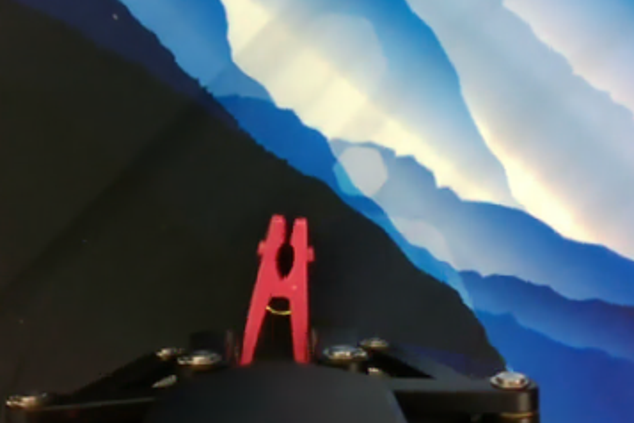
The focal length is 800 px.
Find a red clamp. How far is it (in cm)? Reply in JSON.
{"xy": [277, 285], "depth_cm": 28.1}
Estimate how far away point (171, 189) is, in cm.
29.4
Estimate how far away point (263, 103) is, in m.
0.296
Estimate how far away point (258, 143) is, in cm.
29.5
